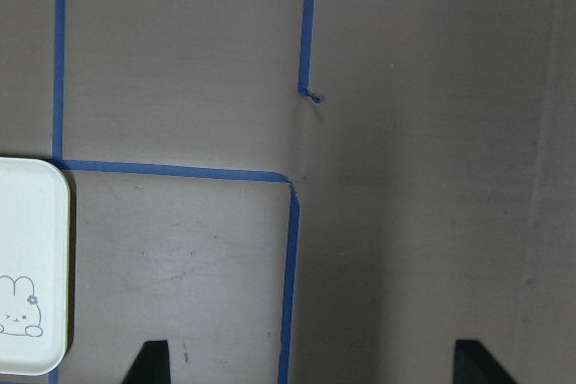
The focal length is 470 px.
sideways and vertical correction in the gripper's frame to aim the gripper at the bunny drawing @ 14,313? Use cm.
left by 29 cm, down by 11 cm
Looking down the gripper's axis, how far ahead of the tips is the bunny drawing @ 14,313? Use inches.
12 in
